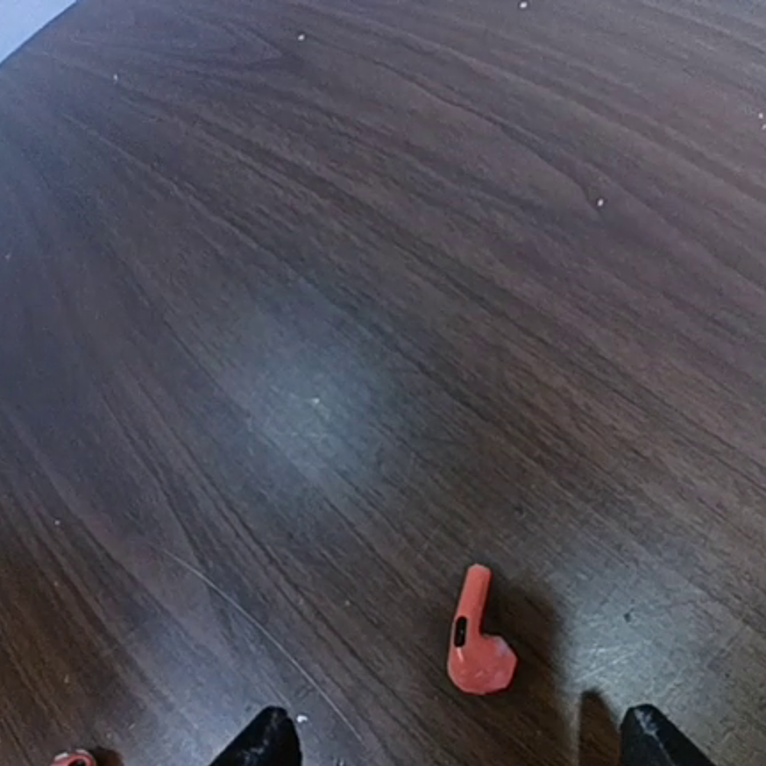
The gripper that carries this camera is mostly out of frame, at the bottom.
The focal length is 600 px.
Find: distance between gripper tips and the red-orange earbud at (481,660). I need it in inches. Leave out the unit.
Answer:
1.8
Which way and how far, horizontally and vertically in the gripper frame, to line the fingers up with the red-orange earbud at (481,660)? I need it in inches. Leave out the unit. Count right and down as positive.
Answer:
(0.2, 0.8)
